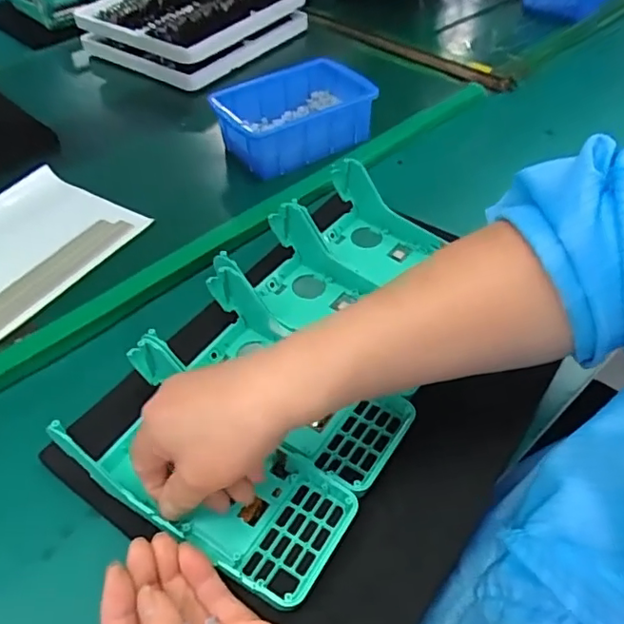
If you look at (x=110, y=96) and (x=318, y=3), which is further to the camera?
(x=318, y=3)

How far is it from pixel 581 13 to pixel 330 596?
81.9 cm

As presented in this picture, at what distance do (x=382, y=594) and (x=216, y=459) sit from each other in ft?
0.422

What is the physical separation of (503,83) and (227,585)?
0.619m

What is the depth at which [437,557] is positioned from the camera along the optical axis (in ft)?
1.098

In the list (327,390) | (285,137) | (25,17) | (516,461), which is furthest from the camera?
(25,17)

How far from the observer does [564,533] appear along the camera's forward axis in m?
0.246

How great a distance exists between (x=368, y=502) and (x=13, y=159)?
1.659 ft

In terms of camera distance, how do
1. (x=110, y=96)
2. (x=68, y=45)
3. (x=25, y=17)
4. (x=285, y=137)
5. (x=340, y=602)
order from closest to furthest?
(x=340, y=602) < (x=285, y=137) < (x=110, y=96) < (x=68, y=45) < (x=25, y=17)

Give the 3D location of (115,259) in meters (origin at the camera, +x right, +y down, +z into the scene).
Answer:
(-0.165, -0.044, 0.480)

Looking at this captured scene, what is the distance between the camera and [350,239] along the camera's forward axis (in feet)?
1.617

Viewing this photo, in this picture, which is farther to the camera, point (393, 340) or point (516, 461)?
point (516, 461)

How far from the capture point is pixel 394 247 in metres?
0.484

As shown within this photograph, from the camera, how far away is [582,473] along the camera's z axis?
26.4cm

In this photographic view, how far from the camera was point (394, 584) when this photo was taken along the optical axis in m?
0.320

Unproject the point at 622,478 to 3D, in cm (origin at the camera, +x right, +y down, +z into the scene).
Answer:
(13.9, 7.5, 24.8)

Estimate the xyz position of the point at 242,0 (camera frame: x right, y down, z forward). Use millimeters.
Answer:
(-89, -397, 734)

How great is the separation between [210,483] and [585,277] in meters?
0.207

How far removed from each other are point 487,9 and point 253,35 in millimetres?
352

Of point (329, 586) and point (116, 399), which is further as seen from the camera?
point (116, 399)

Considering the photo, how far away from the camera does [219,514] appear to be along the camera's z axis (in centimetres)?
33.1

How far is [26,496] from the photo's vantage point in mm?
374

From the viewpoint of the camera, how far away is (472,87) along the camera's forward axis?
0.670 m
